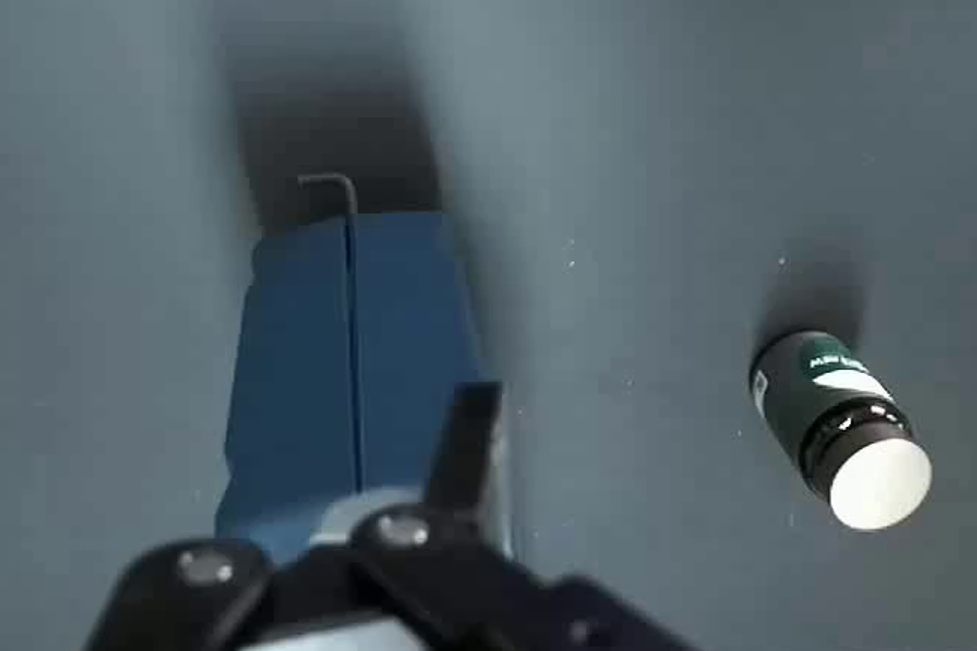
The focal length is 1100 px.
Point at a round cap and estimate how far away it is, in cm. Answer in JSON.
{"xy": [881, 480], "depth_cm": 56.2}
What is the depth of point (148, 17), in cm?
50.0
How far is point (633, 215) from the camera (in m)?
0.60
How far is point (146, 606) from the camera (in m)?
0.10
